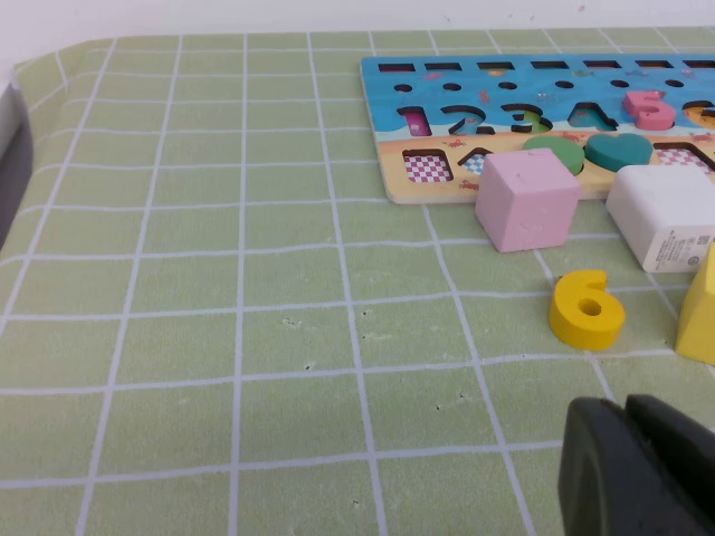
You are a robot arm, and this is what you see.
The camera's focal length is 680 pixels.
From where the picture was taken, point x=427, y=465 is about 23.9cm away.
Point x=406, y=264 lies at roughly 32.3cm from the camera.
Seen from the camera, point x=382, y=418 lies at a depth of 25.4cm.
